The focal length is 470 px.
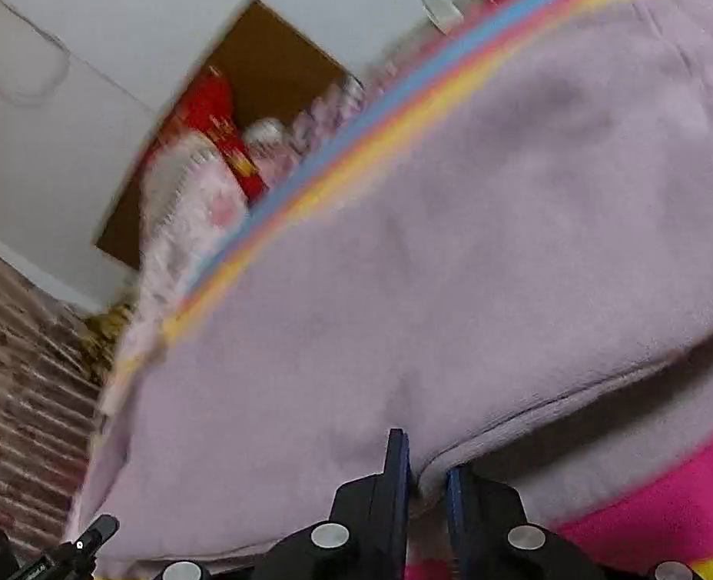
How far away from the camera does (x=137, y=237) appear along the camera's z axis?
213.5cm

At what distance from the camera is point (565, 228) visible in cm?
14.0

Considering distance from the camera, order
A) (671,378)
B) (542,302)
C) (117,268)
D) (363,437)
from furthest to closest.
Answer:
(117,268) → (363,437) → (542,302) → (671,378)

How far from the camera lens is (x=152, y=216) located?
5.330ft

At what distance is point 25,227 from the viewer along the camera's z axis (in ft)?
7.076

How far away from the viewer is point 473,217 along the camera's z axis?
0.188 metres

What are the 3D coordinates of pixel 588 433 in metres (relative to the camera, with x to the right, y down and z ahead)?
(0.064, 0.039, 0.116)

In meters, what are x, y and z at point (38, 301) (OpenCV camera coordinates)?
(-1.799, 0.024, 2.230)

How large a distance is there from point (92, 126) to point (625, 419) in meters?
2.194

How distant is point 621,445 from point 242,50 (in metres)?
1.725

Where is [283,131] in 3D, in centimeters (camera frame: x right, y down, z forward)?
(-28.5, -59.1, 169.5)

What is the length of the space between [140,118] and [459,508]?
80.02 inches

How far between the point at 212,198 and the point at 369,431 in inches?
51.50

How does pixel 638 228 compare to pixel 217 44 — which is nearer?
pixel 638 228

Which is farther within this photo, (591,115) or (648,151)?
(591,115)

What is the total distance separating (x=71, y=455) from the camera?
1.906m

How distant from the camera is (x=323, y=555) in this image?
7.5 cm

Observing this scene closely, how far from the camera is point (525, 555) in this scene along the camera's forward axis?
69 millimetres

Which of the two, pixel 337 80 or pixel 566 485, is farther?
pixel 337 80

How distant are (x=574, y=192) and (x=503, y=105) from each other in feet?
0.242

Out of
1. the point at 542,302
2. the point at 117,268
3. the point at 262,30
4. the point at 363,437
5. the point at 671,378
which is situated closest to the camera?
the point at 671,378

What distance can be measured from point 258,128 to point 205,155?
322 millimetres

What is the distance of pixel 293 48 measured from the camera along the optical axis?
1498 mm
